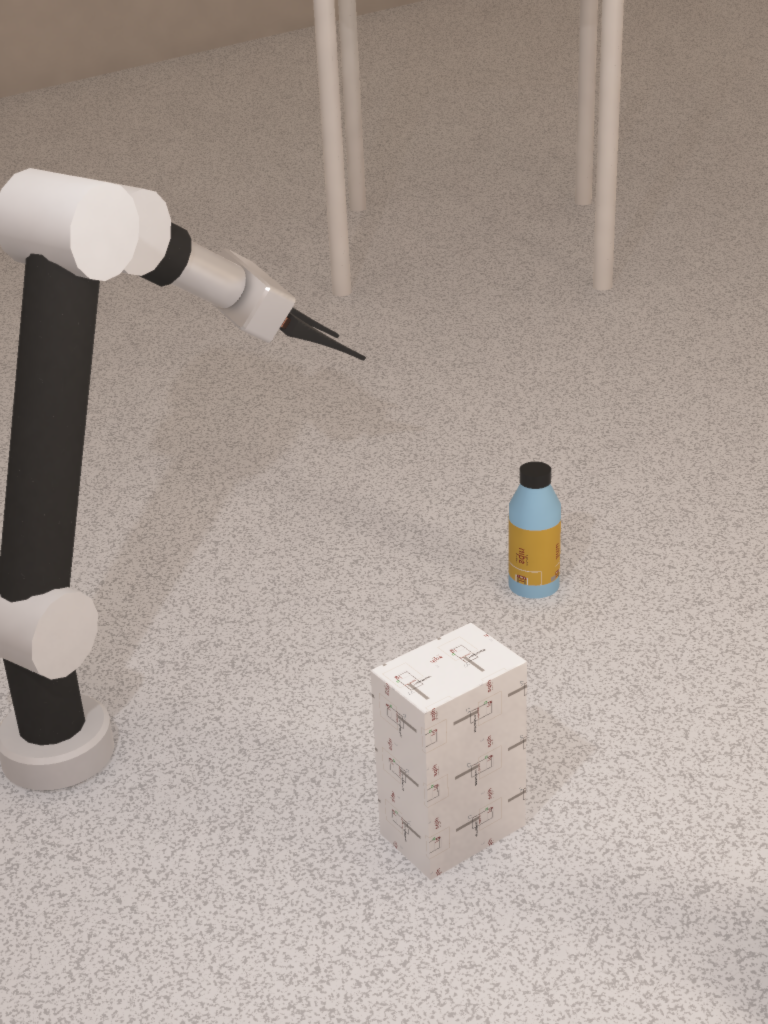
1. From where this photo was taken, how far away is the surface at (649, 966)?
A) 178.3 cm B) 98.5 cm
B
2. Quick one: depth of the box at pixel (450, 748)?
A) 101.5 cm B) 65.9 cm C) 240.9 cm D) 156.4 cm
A
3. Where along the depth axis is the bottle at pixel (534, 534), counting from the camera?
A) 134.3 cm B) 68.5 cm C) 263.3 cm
A
